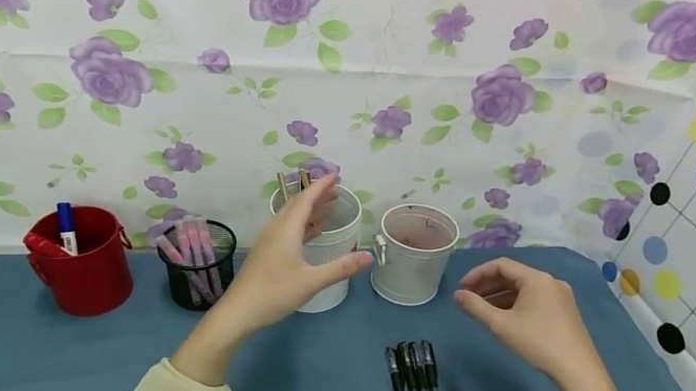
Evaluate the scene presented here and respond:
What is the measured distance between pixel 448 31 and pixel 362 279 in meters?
0.355

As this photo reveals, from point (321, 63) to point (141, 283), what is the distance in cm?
38.0

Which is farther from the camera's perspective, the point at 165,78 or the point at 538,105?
the point at 538,105

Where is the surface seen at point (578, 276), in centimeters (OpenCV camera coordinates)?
(33.0, 12.9, 75.5)

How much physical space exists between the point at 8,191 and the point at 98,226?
0.379ft

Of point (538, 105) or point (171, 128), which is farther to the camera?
point (538, 105)

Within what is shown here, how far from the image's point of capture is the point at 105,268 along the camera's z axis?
57.2 cm

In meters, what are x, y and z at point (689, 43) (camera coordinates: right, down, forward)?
(0.379, -0.187, 0.605)

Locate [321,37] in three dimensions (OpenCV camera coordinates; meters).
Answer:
(-0.029, -0.190, 0.568)

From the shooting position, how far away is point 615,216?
0.729m

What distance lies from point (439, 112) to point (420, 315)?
284 millimetres

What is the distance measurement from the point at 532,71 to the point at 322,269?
395mm

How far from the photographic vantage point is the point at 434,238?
69.1 centimetres

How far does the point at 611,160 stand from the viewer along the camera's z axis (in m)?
0.714

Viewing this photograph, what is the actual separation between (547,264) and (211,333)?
1.843 ft

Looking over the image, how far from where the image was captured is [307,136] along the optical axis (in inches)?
25.22

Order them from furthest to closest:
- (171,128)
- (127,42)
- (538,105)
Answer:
(538,105)
(171,128)
(127,42)

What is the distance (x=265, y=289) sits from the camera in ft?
1.348

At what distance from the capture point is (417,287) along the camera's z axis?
25.39 inches

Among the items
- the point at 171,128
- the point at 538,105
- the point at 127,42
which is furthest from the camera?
the point at 538,105

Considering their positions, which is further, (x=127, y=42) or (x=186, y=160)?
(x=186, y=160)

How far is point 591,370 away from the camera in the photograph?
1.320 feet

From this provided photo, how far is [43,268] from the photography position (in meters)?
0.547
